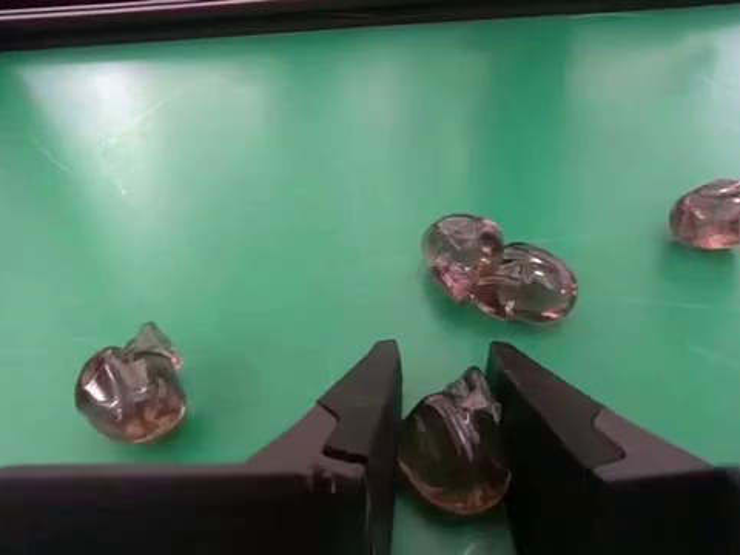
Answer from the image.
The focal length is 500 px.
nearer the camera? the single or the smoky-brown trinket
The smoky-brown trinket.
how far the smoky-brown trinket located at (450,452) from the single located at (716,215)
0.094 m.
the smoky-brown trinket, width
0.019 m.
